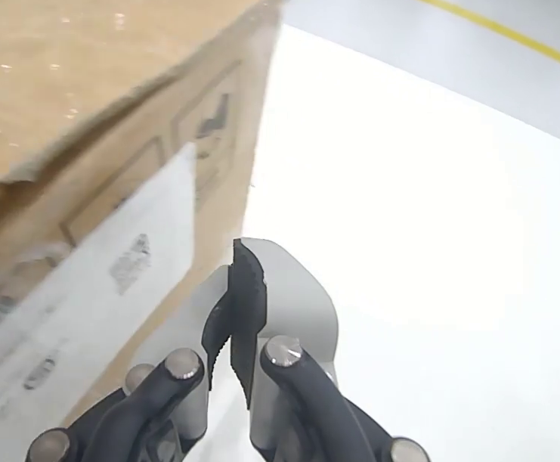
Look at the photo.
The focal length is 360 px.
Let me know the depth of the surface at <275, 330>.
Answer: 8.8 centimetres
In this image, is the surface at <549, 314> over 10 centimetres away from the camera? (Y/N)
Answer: Y
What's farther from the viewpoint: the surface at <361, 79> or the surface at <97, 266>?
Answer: the surface at <361, 79>
